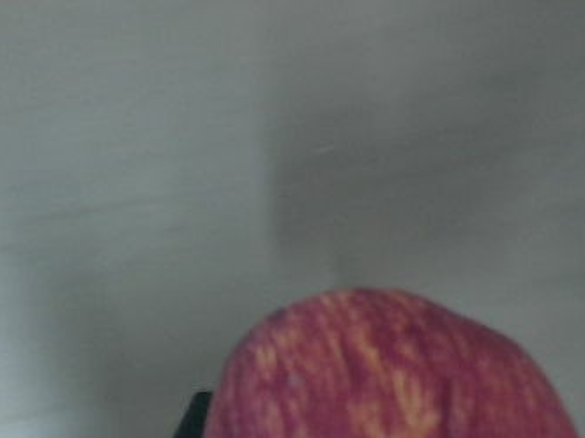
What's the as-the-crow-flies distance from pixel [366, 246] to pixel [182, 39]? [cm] 7.6 cm
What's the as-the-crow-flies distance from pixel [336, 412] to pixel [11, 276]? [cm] 14.9 cm
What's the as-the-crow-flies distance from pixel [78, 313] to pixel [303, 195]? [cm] 7.1 cm
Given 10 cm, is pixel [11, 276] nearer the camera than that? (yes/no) no
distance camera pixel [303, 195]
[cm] 22.5 cm
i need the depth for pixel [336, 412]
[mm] 107 mm
